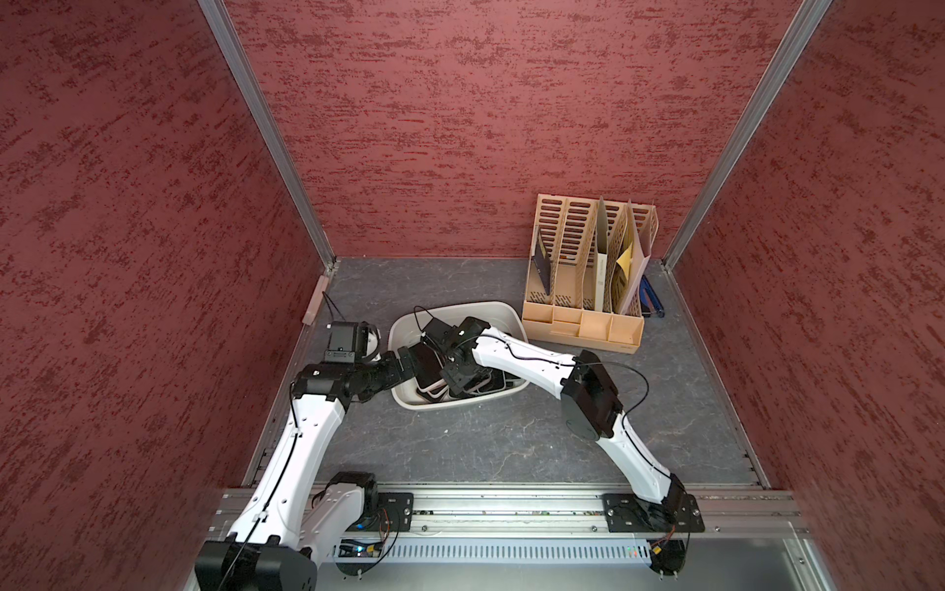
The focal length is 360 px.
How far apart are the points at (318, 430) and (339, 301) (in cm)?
70.6
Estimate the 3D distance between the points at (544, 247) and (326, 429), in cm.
83.1
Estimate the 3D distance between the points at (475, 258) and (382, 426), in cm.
63.3
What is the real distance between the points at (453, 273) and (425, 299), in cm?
14.1
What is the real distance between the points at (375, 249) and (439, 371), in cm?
59.7
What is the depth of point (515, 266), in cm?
123.8
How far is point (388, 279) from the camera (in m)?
1.181
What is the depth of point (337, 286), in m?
1.158
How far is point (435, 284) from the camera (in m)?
1.167
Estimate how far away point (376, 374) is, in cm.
66.7
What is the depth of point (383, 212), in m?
1.123
